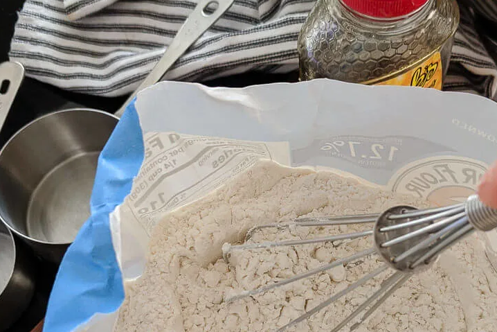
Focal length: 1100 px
distance from camera to the stainless steel measuring cup near column 50, row 176?
A. 123.5 cm B. 56.9 cm C. 83.8 cm
-> B. 56.9 cm
Is the spice jar near column 382, row 4 more remote from the camera than the surface at column 78, row 98?
A. No B. Yes
-> A. No
Quick check: how far is the spice jar near column 382, row 4 from the stainless steel measuring cup near column 50, row 176?
A. 10.4 cm B. 20.9 cm C. 29.6 cm D. 14.7 cm
-> B. 20.9 cm
